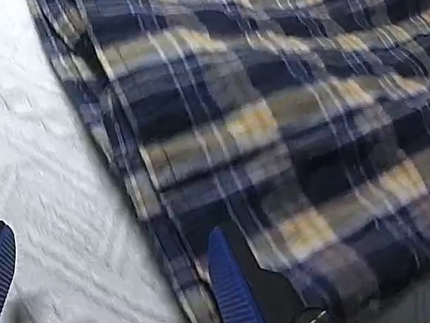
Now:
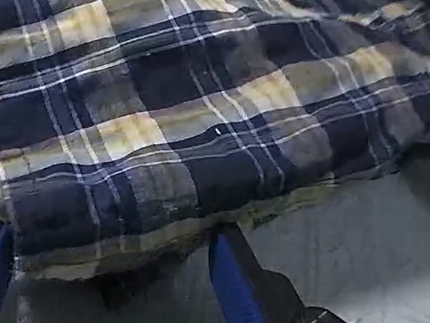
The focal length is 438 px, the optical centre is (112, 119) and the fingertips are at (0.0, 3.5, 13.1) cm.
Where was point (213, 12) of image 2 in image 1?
[358, 107]
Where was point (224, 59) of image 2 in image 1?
[368, 154]
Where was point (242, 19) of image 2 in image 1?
[379, 111]
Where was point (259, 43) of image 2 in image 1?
[394, 135]
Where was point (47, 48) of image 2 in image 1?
[223, 153]
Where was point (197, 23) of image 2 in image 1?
[347, 120]
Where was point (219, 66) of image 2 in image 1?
[365, 160]
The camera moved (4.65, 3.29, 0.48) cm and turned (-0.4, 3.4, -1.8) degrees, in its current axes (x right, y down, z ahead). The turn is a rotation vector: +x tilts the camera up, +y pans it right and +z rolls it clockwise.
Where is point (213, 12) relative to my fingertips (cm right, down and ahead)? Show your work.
Same point in image 1: (358, 107)
Lens distortion: too large to triangulate
Depth by eye: about 14.7 cm
Right of the camera: about 3.5 cm
Down from the camera: about -3.7 cm
From the fingertips = (right, down, depth) - fingertips = (3.5, -3.7, 14.7) - (0.0, 3.5, 13.1) = (3.5, -7.2, 1.6) cm
Between the fingers? no
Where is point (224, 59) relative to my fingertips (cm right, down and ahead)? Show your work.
Same point in image 1: (368, 154)
Lens distortion: too large to triangulate
Depth by eye: about 13.9 cm
Right of the camera: about 3.7 cm
Down from the camera: about -2.0 cm
From the fingertips = (right, down, depth) - fingertips = (3.7, -2.0, 13.9) - (0.0, 3.5, 13.1) = (3.7, -5.5, 0.8) cm
Between the fingers? no
